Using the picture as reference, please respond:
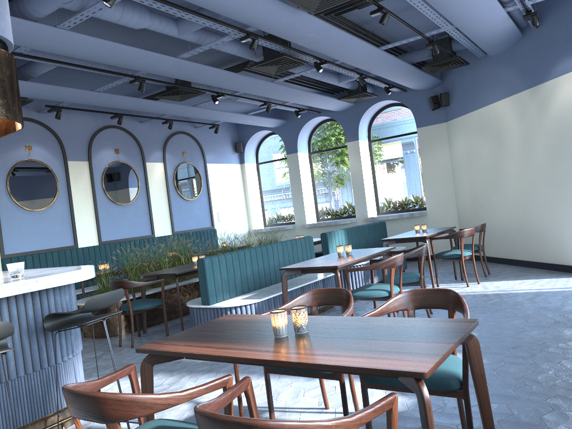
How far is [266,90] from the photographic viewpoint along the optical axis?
27.3 ft

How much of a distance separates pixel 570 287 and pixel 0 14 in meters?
6.38

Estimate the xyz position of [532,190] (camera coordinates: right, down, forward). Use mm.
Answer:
(3715, -366, 7462)

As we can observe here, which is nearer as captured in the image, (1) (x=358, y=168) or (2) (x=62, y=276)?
(2) (x=62, y=276)

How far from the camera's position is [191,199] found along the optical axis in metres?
11.0

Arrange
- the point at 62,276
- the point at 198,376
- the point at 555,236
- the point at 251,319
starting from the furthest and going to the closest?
the point at 555,236 > the point at 198,376 > the point at 62,276 > the point at 251,319

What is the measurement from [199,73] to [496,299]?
486cm

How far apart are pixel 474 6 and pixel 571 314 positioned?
3.51 meters

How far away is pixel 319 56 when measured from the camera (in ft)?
27.9

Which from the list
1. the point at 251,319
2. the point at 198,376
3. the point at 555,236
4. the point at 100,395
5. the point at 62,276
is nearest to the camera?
the point at 100,395

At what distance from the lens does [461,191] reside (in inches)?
371

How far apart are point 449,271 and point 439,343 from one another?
22.2 ft

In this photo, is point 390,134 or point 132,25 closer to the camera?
point 132,25

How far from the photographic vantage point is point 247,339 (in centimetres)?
229

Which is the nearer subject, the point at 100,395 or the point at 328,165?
the point at 100,395

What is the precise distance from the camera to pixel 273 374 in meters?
4.10

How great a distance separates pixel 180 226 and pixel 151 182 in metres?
1.16

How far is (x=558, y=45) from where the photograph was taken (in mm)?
6606

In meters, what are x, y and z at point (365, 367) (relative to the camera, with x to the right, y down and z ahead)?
(0.27, 0.53, 1.70)

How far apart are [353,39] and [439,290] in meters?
4.57

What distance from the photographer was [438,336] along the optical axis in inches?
77.4

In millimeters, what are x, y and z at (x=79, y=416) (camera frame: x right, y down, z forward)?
(-733, 717, 1758)

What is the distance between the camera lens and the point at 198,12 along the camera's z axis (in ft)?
16.8
